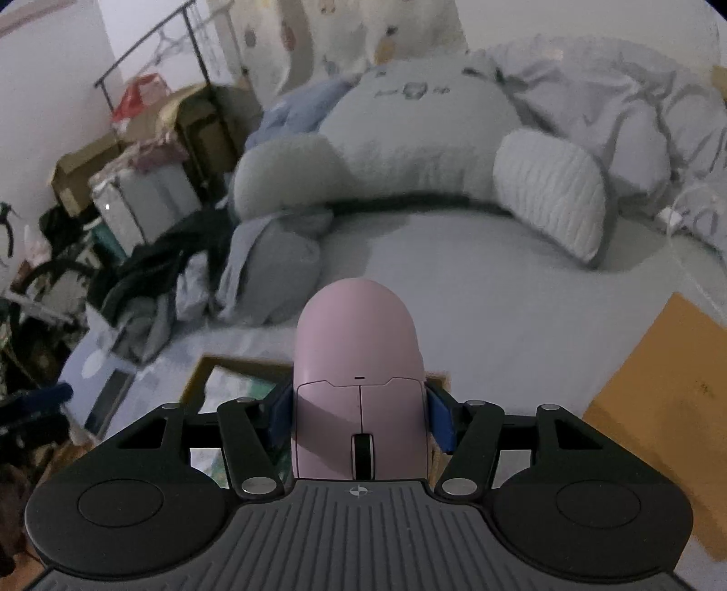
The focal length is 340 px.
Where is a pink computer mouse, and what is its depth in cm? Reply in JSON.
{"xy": [359, 411], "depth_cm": 11.1}
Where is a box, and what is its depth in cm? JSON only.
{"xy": [84, 161], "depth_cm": 110.3}
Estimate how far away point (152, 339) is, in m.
0.575
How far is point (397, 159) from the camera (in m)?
0.600
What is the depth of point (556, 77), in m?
0.610
